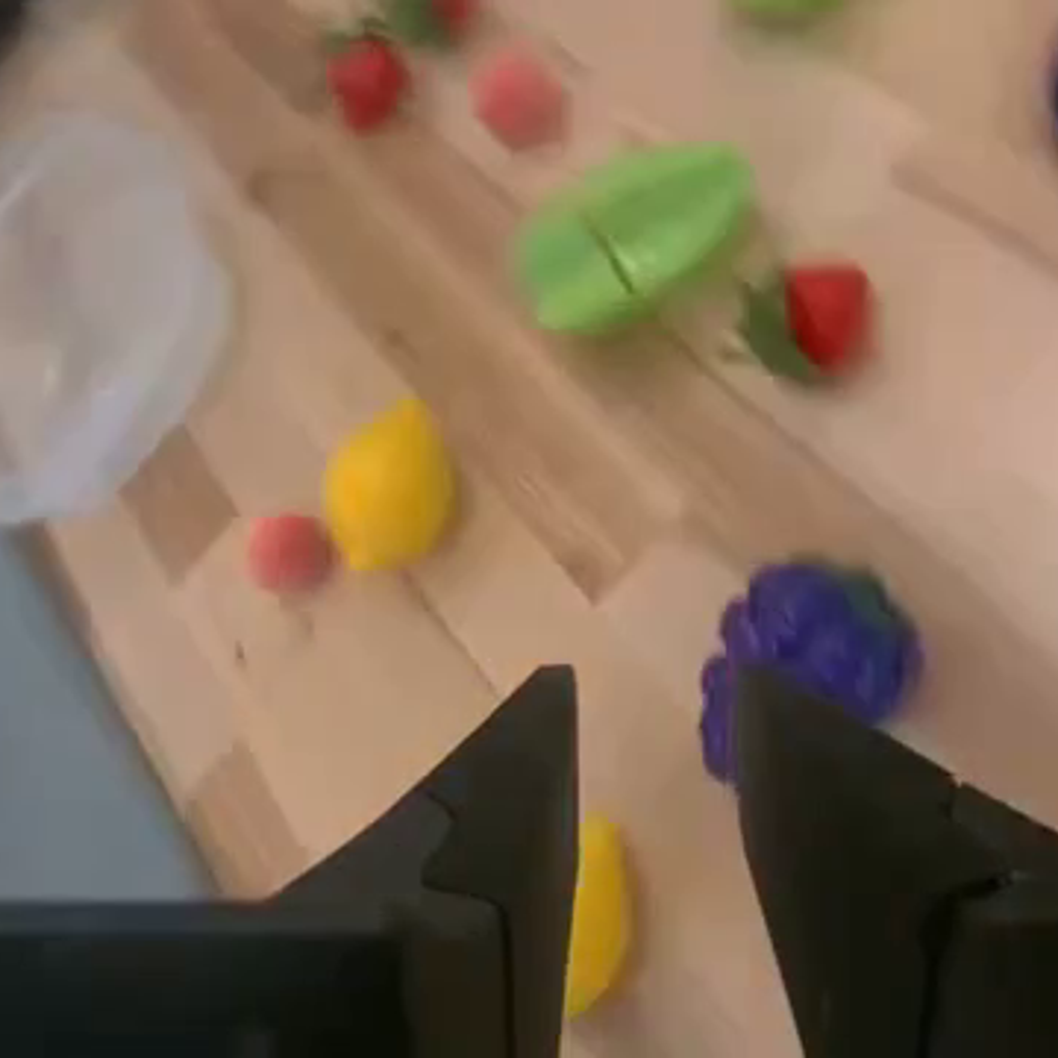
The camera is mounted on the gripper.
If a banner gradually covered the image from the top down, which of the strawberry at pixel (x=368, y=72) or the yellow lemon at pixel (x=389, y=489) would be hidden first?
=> the strawberry
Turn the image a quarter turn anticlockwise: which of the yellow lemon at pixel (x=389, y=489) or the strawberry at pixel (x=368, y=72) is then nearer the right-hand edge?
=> the yellow lemon
